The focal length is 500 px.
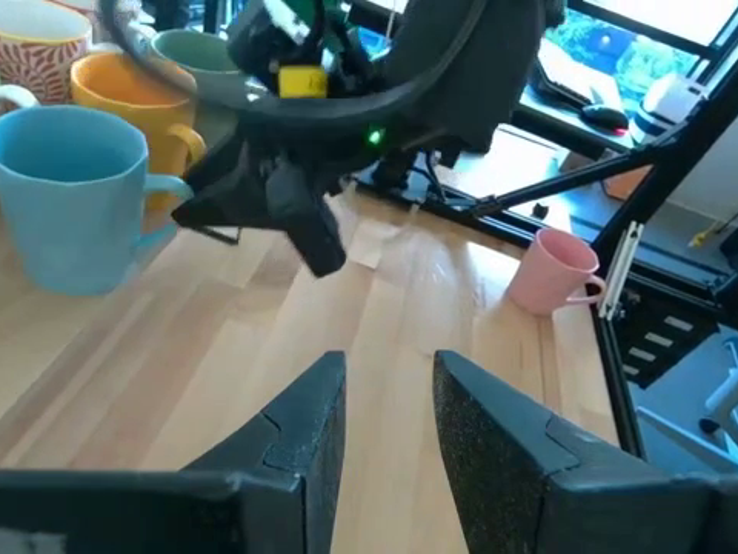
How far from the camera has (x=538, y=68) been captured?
4.283 feet

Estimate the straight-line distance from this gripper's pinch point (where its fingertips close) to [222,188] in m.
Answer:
0.23

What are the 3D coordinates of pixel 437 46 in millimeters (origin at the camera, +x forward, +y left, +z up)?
(223, -30, 102)

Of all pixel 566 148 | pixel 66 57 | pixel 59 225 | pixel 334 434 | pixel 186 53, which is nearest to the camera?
pixel 334 434

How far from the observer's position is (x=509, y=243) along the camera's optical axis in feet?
2.78

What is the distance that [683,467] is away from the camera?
5.462ft

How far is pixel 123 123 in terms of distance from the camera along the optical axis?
12.38 inches

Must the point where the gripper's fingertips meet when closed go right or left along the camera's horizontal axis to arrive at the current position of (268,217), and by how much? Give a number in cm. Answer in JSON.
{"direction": "left", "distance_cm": 6.7}

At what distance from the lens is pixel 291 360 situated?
0.53m

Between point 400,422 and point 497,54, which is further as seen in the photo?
point 400,422

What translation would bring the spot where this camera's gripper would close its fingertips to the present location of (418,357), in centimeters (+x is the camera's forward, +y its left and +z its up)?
(48.1, -5.4, -7.5)

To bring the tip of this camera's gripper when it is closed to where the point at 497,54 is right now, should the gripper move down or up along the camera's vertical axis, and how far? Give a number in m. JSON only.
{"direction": "up", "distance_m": 0.118}

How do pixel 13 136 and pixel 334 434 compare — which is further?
pixel 13 136

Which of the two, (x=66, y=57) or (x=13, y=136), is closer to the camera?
(x=13, y=136)

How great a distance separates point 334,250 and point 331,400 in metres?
0.19

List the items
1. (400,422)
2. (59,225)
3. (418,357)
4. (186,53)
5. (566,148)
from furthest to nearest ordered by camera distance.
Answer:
(566,148)
(418,357)
(400,422)
(186,53)
(59,225)

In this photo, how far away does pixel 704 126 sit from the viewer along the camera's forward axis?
2.225 ft

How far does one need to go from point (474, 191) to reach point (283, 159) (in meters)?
0.67

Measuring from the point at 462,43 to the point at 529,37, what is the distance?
30 millimetres

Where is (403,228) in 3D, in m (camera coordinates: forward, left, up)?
(0.782, -0.052, 0.075)

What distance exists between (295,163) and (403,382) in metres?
0.34

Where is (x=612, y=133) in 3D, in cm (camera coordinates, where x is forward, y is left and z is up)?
(121.5, -57.7, 34.1)

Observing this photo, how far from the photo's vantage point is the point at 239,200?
30.2cm

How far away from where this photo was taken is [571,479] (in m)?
0.06

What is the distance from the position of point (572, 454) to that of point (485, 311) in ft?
2.11

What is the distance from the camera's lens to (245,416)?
1.528 feet

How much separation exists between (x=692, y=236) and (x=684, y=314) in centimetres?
288.2
